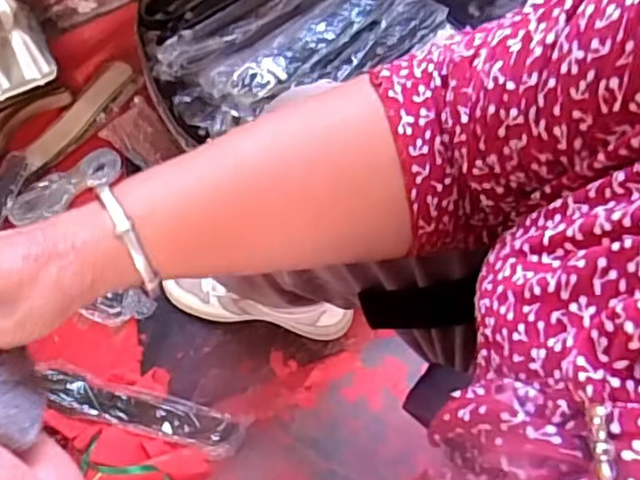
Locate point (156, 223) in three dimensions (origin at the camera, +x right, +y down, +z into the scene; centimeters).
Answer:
(-7.8, -0.8, 30.2)

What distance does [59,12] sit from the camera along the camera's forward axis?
100.6cm

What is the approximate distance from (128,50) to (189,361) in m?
0.528

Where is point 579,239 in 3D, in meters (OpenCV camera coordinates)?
(0.101, 0.000, 0.281)

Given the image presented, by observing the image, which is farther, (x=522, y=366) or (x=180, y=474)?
(x=180, y=474)

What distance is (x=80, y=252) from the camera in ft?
0.923

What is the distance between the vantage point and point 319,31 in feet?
2.672

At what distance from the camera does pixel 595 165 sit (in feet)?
0.943

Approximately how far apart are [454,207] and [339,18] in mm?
532

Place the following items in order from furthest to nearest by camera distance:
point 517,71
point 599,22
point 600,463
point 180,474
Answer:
1. point 180,474
2. point 517,71
3. point 599,22
4. point 600,463

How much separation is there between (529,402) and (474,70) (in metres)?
0.155

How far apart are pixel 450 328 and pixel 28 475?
11.21 inches

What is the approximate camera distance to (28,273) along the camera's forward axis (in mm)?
266

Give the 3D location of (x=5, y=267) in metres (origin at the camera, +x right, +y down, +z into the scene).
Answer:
(-0.136, 0.012, 0.263)

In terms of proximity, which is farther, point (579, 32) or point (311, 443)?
point (311, 443)

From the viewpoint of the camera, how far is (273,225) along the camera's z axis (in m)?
0.325

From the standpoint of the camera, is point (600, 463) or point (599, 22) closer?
point (600, 463)

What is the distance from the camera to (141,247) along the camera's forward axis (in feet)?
0.983

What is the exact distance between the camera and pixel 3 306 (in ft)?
0.848

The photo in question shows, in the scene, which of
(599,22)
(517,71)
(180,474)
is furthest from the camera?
(180,474)

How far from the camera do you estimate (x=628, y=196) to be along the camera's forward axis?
26.9 centimetres

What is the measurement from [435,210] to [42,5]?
878mm

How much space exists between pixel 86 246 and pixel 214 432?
0.524 m
